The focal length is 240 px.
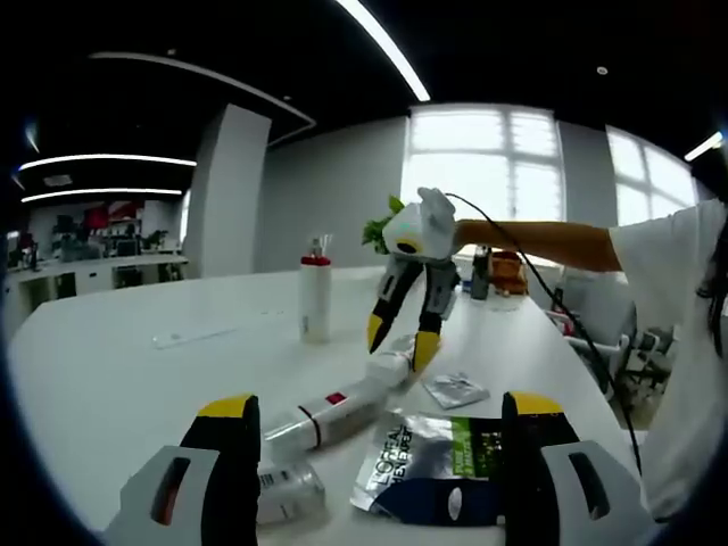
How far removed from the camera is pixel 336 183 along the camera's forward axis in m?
2.832

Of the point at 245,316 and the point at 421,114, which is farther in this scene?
the point at 421,114

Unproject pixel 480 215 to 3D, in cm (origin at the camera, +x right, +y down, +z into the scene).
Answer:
(101.2, -68.5, 209.3)

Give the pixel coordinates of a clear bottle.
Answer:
(284, 489)

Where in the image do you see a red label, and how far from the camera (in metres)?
(336,398), 0.181 metres

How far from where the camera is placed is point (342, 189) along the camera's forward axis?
9.141ft

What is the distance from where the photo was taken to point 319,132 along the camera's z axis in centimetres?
292.2

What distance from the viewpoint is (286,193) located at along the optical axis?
3.289m

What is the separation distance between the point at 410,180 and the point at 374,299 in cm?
208.7

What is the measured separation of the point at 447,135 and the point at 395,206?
1805 mm

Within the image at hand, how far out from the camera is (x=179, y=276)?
2.273 meters

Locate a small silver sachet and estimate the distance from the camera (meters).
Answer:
[455, 389], 0.247 meters

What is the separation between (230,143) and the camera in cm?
203.9

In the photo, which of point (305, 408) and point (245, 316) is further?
point (245, 316)

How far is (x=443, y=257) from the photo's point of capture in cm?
26.3

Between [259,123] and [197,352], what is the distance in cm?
318.8

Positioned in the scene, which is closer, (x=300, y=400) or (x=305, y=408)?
(x=305, y=408)

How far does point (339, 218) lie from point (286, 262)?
1123 millimetres

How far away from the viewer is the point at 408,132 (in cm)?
232.3

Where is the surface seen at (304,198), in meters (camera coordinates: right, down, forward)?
(-0.996, -1.235, 3.112)

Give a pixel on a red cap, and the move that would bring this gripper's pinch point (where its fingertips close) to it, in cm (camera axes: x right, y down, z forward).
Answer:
(316, 261), offset (-8.2, -8.8, 21.7)
